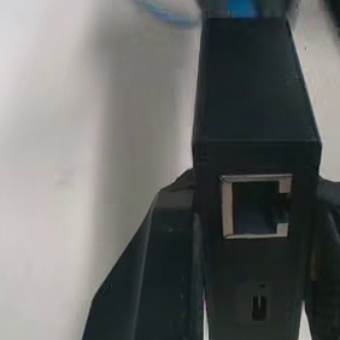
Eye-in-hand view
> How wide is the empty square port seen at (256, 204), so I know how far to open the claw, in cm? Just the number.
1.1
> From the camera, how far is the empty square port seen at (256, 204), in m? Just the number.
0.076
